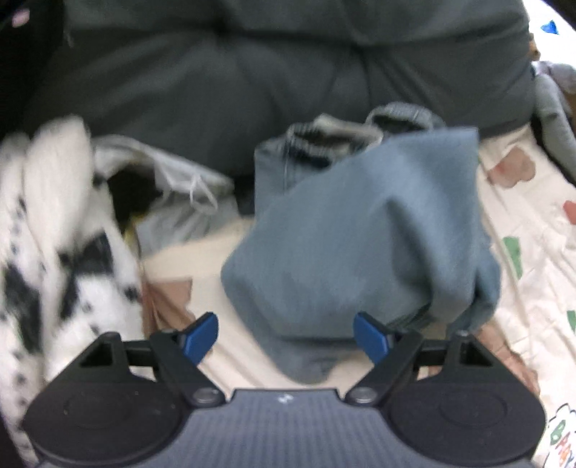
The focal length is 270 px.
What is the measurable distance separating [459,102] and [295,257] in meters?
0.39

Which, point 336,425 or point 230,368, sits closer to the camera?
point 336,425

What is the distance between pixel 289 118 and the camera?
0.29 metres

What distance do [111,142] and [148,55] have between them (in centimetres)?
10.4

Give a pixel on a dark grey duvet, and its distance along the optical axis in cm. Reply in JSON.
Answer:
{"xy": [252, 72], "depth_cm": 24.9}

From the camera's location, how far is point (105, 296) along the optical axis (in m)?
0.16

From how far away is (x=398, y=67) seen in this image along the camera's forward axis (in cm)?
28.1

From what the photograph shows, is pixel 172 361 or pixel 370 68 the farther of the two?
pixel 370 68

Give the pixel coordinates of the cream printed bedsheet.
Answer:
[522, 230]

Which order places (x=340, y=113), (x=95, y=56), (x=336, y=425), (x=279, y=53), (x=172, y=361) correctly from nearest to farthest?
1. (x=336, y=425)
2. (x=172, y=361)
3. (x=95, y=56)
4. (x=279, y=53)
5. (x=340, y=113)

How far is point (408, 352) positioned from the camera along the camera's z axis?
81 millimetres

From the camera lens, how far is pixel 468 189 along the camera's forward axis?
0.515 ft

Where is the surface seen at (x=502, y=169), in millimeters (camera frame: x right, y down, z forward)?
(452, -168, 398)

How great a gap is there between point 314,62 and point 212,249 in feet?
0.84

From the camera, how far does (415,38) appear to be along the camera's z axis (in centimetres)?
24.0

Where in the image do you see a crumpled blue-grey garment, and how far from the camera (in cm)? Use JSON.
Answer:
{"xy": [360, 245], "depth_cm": 19.3}

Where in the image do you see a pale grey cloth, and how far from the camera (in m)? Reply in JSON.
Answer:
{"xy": [173, 187], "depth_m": 0.250}

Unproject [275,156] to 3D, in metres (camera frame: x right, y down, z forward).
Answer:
(-0.009, -0.104, 0.285)

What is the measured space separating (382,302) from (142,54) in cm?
33.5

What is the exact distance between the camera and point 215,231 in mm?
334

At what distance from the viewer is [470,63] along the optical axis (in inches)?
10.35
